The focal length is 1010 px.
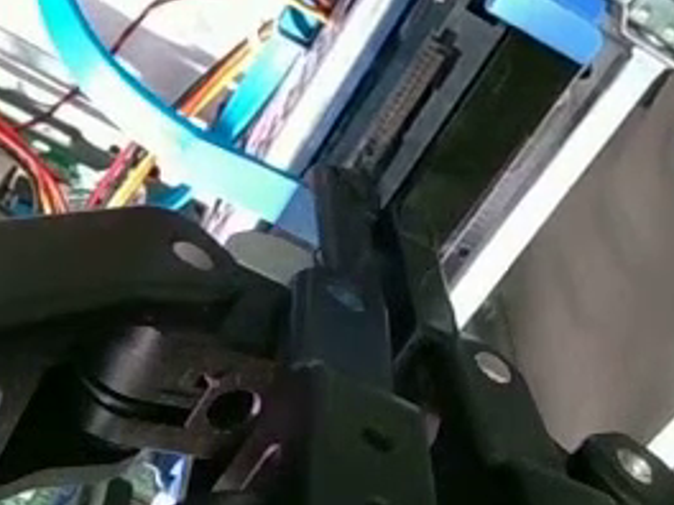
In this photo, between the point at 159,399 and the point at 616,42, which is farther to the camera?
the point at 616,42

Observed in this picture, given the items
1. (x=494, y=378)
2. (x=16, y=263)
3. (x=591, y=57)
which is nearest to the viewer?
(x=16, y=263)

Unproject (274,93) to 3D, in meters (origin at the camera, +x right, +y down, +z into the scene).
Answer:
(-0.014, -0.036, 0.231)

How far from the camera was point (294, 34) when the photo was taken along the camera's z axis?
0.730ft

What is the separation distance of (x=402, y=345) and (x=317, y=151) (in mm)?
52

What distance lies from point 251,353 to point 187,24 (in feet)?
0.701

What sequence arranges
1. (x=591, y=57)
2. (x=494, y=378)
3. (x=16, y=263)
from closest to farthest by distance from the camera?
(x=16, y=263), (x=494, y=378), (x=591, y=57)

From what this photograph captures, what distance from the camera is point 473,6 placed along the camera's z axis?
15.3 cm

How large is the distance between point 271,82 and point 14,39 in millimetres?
120

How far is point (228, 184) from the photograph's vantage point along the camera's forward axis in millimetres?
165

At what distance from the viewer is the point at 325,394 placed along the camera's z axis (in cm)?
9.6

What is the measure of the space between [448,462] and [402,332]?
2.3cm

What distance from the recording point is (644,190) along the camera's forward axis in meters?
0.272

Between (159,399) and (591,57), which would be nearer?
(159,399)

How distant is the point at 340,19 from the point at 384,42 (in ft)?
0.057

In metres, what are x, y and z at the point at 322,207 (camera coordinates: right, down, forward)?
(-0.002, -0.006, 0.150)

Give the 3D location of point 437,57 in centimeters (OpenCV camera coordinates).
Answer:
(1.5, -3.0, 15.8)

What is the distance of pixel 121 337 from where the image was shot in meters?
0.106

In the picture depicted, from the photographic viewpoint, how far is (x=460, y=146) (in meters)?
0.163

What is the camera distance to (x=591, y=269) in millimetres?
283

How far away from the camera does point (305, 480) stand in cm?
8.4

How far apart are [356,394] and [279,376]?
0.012 metres

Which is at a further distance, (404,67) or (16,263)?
(404,67)
